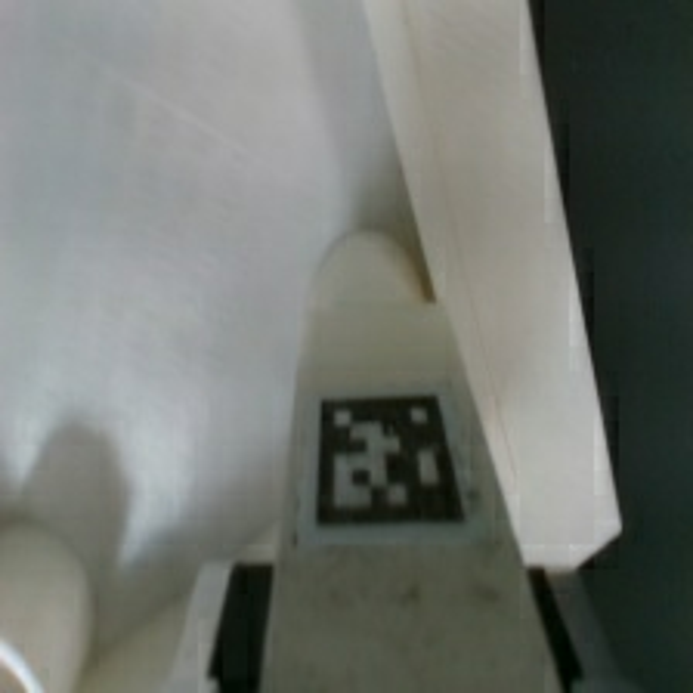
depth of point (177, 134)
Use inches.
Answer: 4.8
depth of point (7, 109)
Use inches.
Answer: 4.7
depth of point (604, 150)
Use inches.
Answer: 4.9
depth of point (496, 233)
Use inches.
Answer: 4.0
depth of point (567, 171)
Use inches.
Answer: 5.0
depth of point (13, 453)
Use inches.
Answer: 5.6
